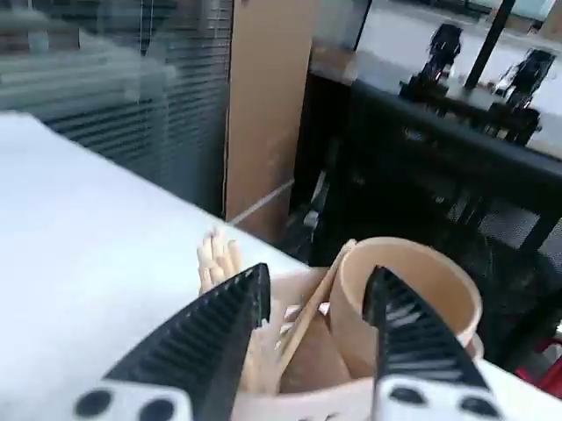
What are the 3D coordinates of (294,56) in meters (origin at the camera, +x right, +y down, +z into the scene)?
(0.017, -0.484, 1.242)

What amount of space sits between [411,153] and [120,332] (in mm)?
418

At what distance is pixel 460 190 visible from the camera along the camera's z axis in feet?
1.779

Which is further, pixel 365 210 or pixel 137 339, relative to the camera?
pixel 365 210

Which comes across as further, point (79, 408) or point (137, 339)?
point (137, 339)

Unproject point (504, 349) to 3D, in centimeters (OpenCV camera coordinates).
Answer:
(38.9, 25.1, 71.7)

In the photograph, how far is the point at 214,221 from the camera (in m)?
0.506

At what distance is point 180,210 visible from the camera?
506mm

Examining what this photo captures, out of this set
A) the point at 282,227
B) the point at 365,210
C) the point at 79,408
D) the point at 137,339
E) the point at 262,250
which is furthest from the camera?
the point at 282,227

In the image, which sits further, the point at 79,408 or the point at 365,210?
the point at 365,210

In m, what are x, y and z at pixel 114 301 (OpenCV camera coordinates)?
(-0.165, 0.086, 0.376)

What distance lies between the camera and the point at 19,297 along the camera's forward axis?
355 mm

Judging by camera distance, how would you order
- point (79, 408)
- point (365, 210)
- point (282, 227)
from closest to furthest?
point (79, 408), point (365, 210), point (282, 227)

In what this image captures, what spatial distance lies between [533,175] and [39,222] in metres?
0.564

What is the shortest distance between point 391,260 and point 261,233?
134.1 centimetres

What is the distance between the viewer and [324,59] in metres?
1.637

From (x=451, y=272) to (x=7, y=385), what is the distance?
0.326 metres

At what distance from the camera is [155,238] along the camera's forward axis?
456 mm

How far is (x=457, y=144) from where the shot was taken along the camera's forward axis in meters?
0.494

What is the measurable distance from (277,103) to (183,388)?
1.247 meters

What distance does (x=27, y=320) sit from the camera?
339 mm

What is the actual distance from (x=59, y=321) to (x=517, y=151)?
511 mm

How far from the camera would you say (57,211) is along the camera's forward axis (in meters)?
0.454
